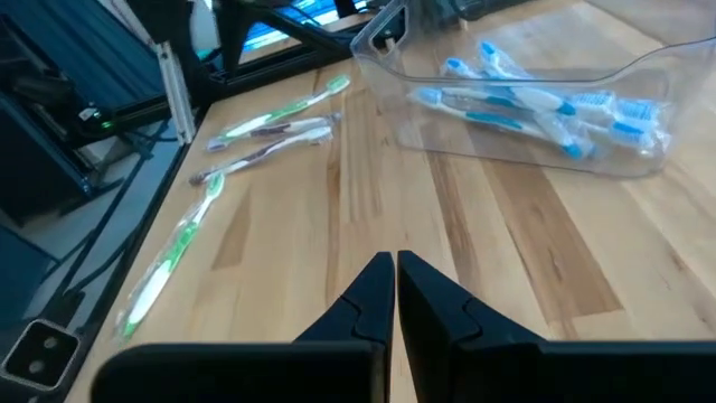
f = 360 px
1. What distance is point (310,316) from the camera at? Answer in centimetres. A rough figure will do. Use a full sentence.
The depth of point (310,316) is 26 cm.
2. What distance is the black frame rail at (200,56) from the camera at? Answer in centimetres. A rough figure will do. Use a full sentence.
The depth of the black frame rail at (200,56) is 56 cm.
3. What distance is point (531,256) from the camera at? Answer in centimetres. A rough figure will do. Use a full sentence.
The depth of point (531,256) is 24 cm.
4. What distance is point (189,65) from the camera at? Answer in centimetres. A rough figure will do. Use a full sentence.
The depth of point (189,65) is 55 cm.
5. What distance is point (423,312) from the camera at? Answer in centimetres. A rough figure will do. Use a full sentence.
The depth of point (423,312) is 7 cm.
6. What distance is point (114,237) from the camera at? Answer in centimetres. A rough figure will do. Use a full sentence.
The depth of point (114,237) is 188 cm.
